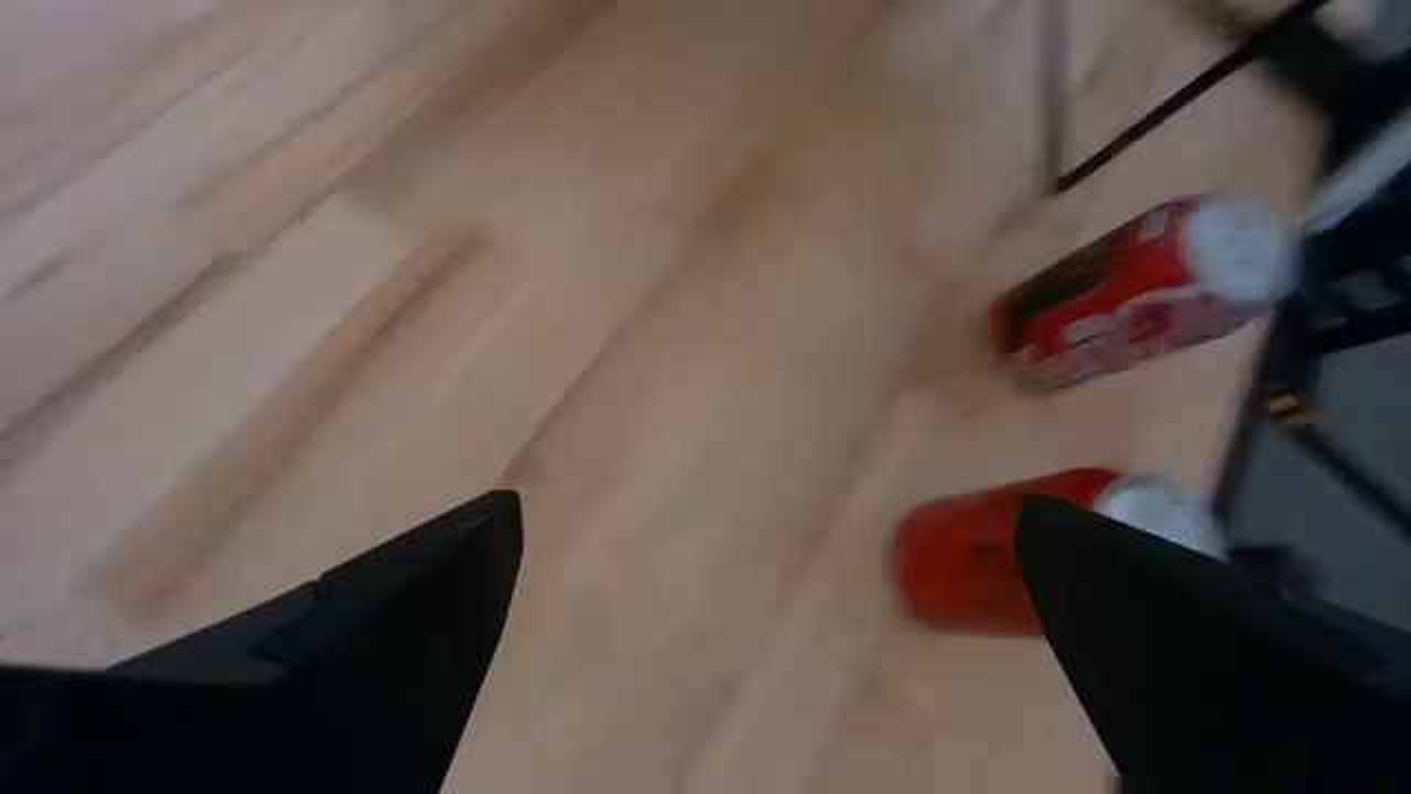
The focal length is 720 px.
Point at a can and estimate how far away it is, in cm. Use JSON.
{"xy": [1182, 274], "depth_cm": 29.4}
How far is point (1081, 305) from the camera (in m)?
0.340
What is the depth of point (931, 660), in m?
0.343
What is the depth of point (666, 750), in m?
0.297
